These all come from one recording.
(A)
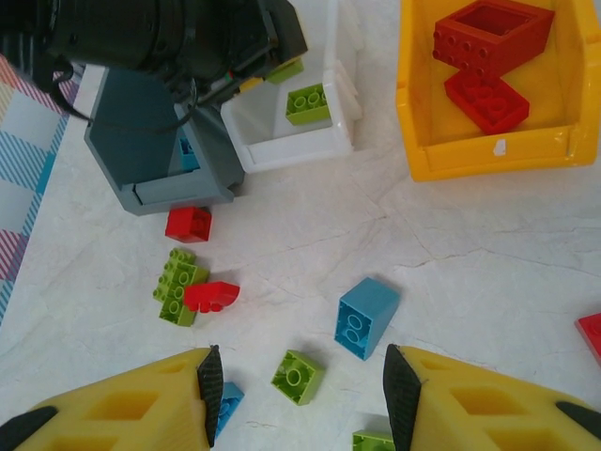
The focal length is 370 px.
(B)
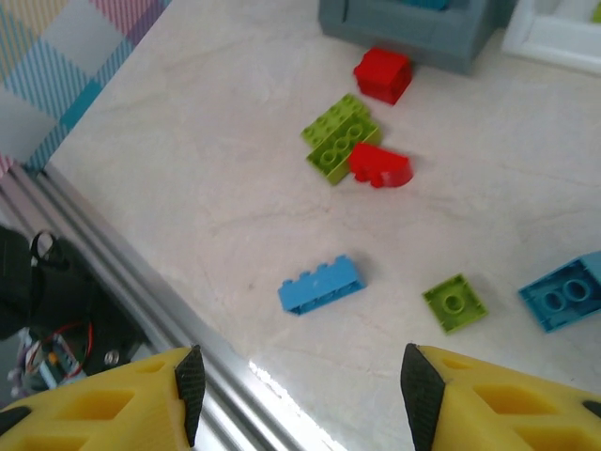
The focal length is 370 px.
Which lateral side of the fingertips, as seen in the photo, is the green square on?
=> right
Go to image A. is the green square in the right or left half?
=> left
